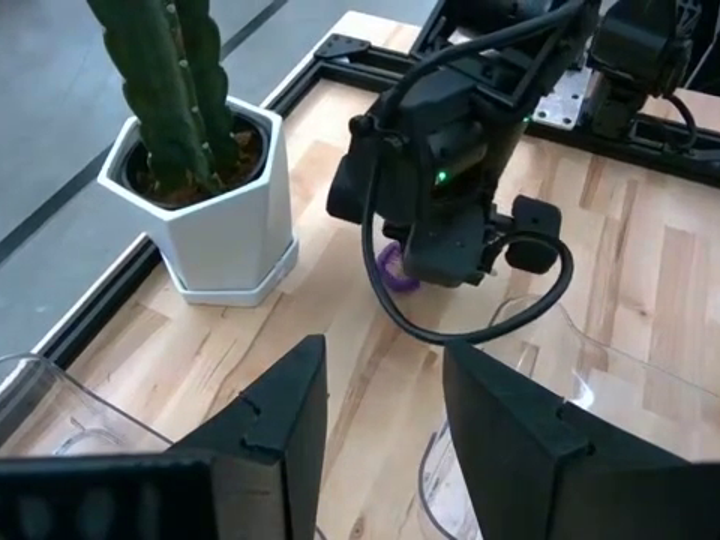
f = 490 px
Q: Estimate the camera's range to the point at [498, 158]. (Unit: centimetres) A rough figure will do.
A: 31 centimetres.
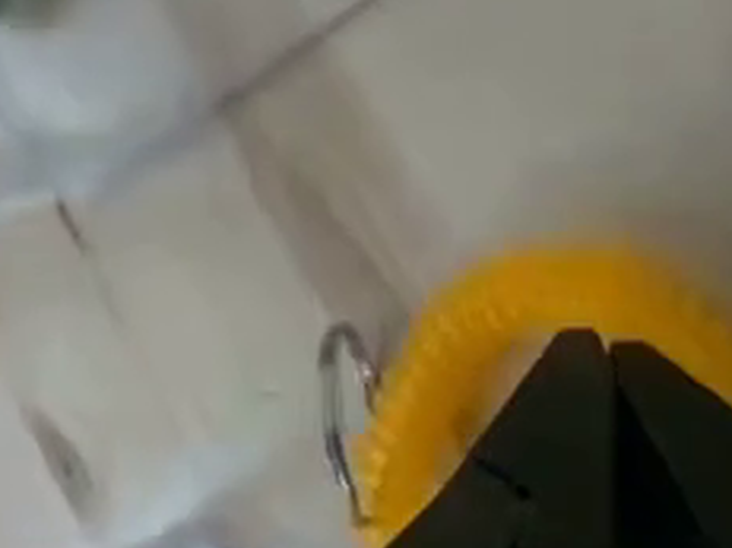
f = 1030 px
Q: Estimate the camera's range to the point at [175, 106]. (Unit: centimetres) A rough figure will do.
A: 15 centimetres.
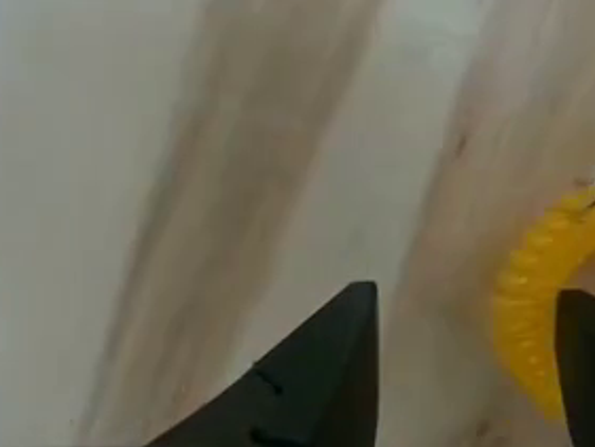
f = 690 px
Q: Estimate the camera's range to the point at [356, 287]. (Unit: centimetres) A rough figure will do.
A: 11 centimetres.
